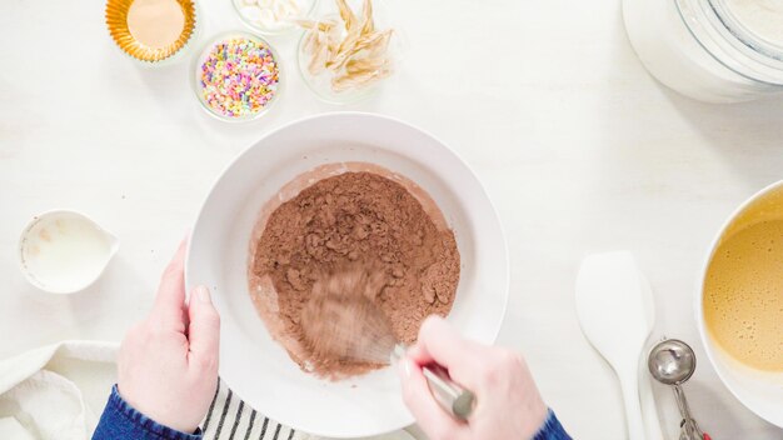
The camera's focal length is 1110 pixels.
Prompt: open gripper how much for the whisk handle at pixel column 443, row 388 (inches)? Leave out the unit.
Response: 0.7

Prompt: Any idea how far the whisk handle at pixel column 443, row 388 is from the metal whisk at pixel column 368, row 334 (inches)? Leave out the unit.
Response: 6.1

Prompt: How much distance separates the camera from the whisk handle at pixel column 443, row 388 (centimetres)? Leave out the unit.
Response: 79.2

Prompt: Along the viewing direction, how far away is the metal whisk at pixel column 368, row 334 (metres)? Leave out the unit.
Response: 0.934

